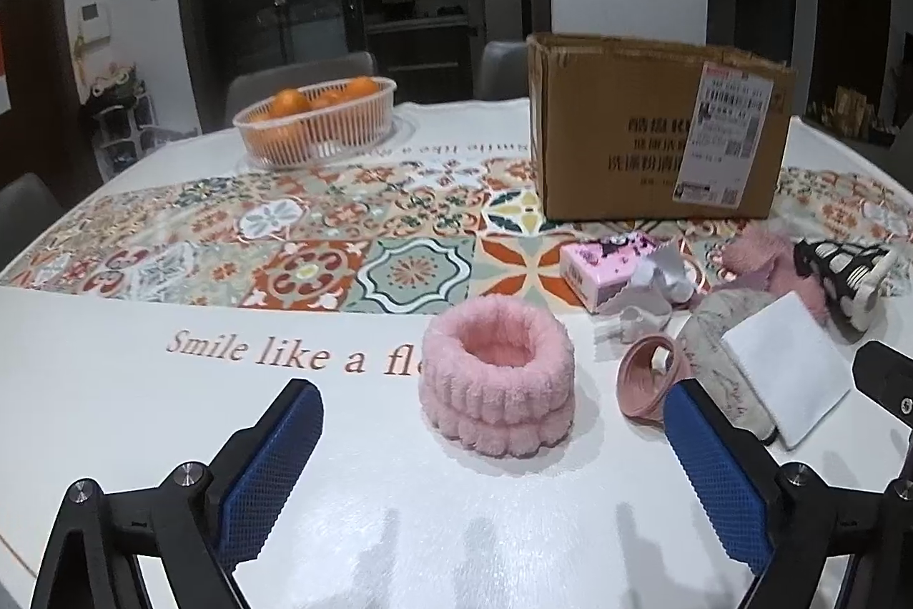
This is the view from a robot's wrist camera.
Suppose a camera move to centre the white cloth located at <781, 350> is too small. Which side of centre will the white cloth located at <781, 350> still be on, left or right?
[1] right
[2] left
1
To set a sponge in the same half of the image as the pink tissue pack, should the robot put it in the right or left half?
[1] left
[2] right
2
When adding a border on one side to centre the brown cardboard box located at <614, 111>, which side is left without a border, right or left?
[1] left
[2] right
1
